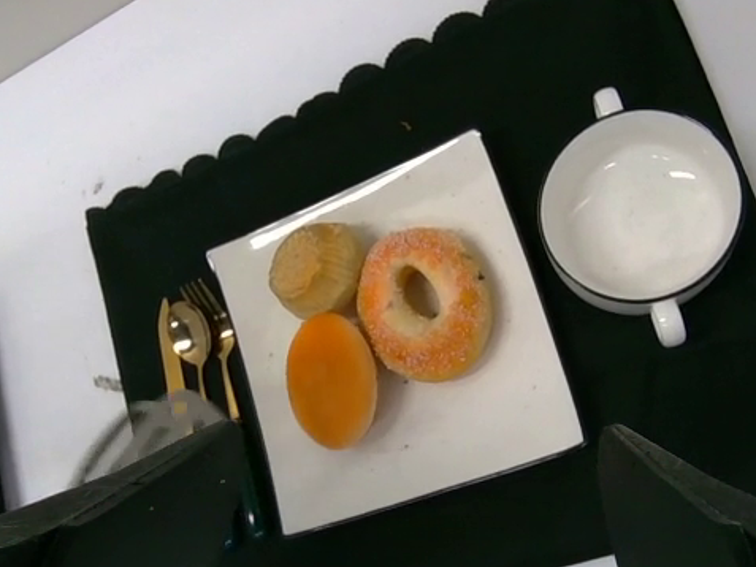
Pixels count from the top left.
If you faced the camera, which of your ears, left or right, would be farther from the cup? right
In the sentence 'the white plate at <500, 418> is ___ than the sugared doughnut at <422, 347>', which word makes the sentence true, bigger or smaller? bigger
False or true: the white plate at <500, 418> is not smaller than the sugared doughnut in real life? true
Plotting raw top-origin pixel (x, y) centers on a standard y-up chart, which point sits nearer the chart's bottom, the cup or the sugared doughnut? the cup
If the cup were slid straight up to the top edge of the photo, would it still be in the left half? no
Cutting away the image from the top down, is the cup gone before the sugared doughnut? yes
